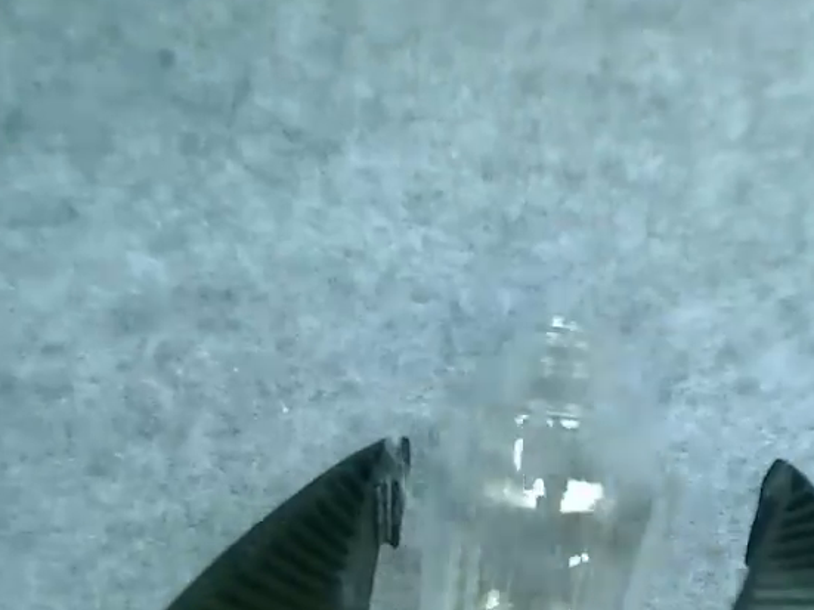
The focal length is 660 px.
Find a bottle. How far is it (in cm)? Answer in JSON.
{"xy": [545, 513], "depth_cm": 14.7}
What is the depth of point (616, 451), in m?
0.142
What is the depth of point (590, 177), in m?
0.122
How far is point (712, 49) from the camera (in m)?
0.115
